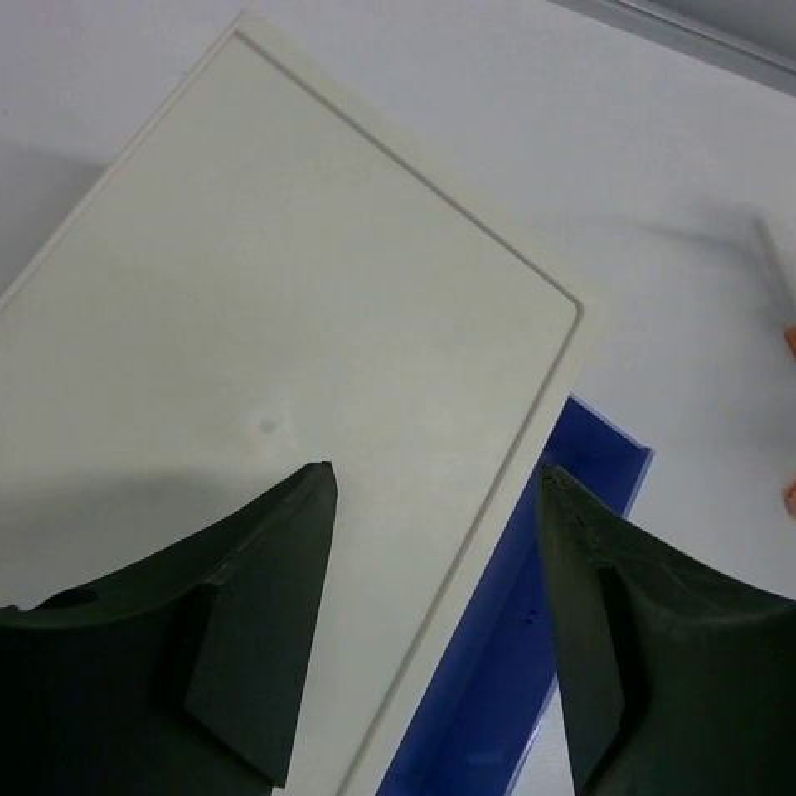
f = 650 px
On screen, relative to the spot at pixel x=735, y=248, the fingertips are lower.
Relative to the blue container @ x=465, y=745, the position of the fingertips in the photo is higher.
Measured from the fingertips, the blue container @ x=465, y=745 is 0.269 m away.
